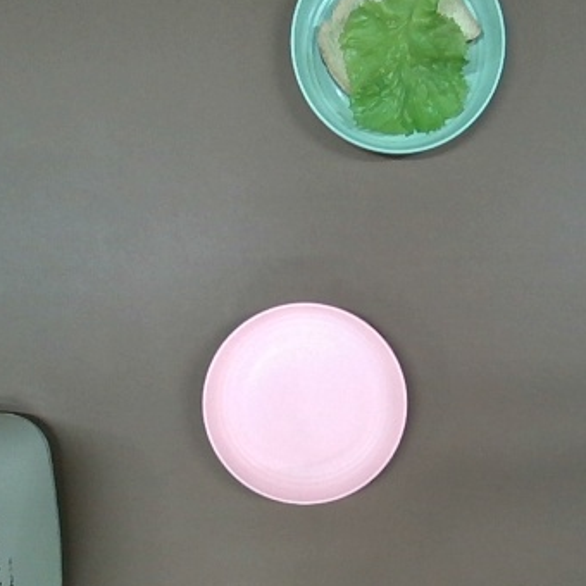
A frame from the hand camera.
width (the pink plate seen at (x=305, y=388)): 20 cm
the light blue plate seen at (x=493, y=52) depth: 63 cm
